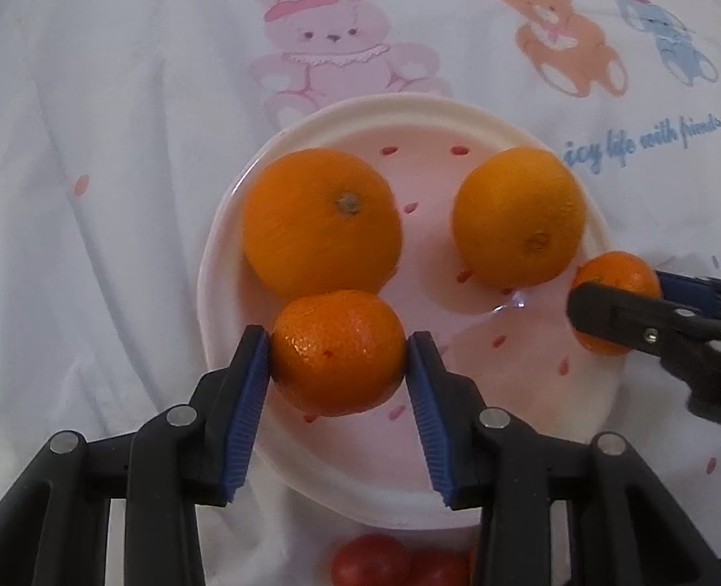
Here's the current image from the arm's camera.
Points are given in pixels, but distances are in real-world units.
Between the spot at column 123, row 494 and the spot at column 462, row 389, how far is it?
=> 0.080 m
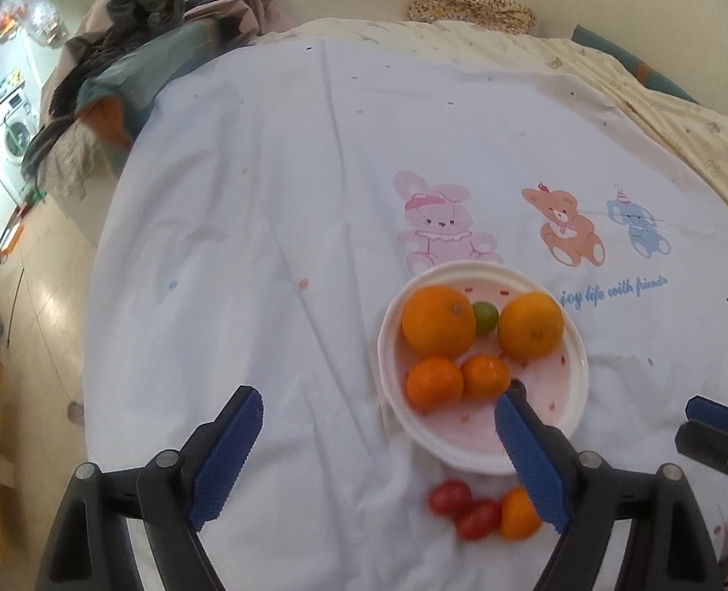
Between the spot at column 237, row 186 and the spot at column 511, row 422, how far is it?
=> 0.365 m
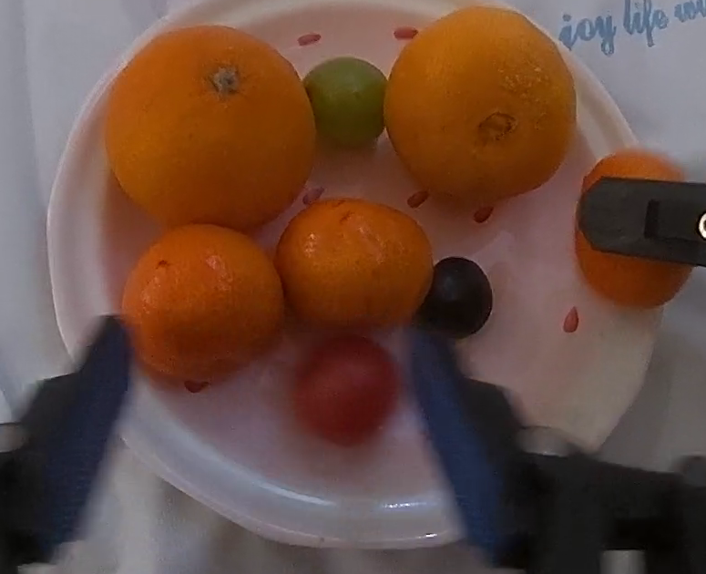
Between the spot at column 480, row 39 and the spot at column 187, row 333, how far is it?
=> 0.113 m
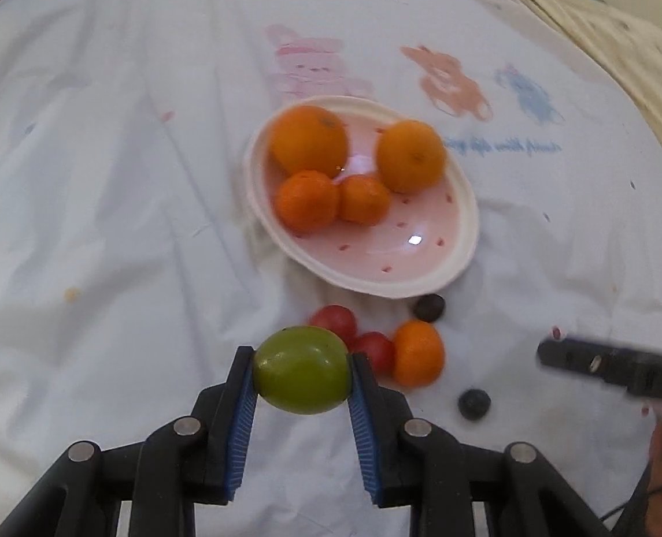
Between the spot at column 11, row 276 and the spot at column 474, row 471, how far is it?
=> 0.261 m
